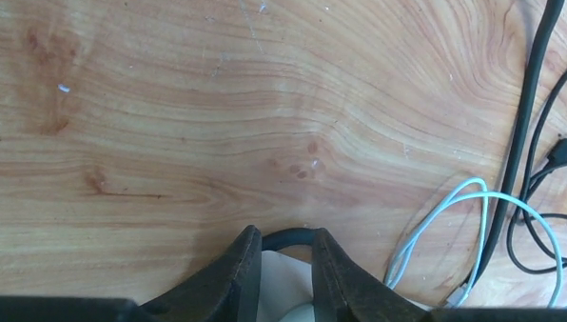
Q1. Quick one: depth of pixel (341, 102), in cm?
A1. 15.9 cm

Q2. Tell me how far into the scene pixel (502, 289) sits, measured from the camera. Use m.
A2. 0.389 m

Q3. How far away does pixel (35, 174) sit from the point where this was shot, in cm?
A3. 10.3 cm

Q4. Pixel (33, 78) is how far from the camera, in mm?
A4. 96 mm

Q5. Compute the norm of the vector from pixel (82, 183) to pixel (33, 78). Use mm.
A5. 30 mm

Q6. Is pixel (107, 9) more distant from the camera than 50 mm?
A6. yes

